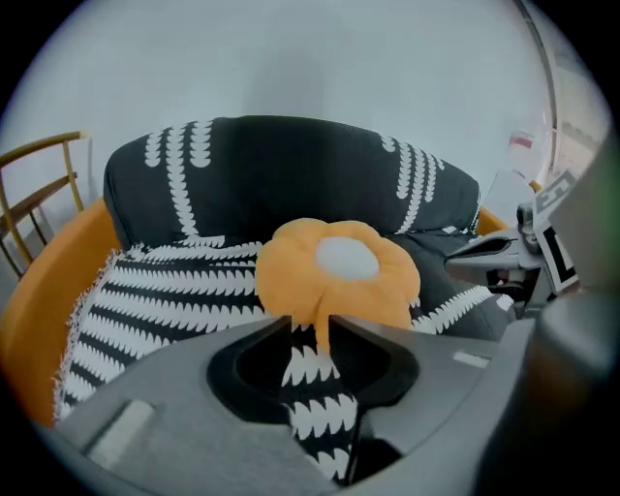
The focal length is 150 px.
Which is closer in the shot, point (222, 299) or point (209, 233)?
point (222, 299)

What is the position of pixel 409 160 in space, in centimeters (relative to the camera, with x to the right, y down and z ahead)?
(29.8, -26.0, 35.7)

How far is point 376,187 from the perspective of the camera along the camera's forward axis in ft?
1.19

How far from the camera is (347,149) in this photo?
1.009ft

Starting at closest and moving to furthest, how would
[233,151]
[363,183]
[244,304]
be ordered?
[244,304] < [233,151] < [363,183]

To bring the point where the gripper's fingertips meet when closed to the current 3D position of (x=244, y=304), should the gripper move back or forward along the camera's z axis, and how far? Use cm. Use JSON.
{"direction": "forward", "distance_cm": 8.9}

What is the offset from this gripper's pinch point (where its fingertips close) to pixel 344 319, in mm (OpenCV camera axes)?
(13, -8, -26)

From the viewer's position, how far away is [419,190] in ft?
1.31

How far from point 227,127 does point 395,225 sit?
521 millimetres

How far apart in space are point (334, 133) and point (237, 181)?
0.802 ft

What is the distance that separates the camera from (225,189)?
286mm

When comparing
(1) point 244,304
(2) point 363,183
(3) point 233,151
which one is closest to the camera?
(1) point 244,304

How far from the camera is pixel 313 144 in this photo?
0.949 ft

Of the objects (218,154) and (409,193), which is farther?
(409,193)

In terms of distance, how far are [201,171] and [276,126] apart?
18.9cm

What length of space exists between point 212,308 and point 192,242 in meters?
0.20

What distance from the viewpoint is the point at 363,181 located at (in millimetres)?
347

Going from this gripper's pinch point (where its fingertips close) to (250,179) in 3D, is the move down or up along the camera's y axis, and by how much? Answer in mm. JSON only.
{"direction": "up", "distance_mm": 198}

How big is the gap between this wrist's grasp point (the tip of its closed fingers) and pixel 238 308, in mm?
144

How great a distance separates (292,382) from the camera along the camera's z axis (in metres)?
0.13

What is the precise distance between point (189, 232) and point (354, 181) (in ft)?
1.40

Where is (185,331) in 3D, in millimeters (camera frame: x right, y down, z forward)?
(-172, 118, 150)

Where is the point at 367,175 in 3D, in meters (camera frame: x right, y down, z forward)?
(0.148, -0.182, 0.343)

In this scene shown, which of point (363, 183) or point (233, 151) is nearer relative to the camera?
point (233, 151)

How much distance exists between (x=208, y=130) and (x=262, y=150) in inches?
5.16

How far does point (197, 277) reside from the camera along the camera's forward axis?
22.3 cm

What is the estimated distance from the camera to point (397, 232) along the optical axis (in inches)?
17.44
